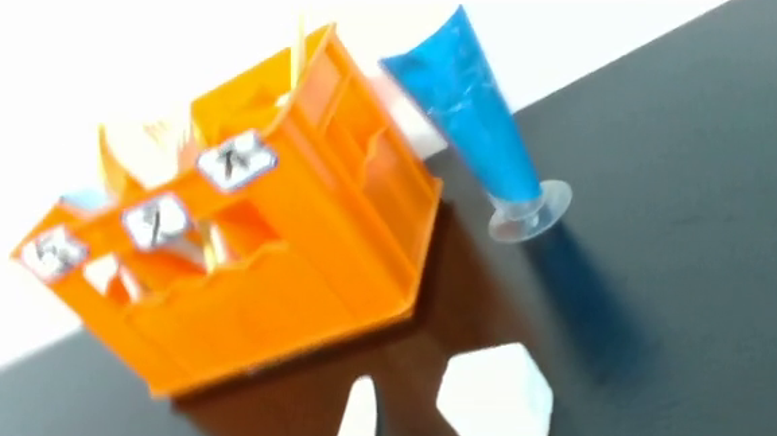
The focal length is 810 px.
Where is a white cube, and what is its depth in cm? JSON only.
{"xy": [496, 398], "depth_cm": 31.9}
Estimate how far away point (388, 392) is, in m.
0.41
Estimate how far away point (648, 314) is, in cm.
35.5
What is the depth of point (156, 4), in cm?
54.8
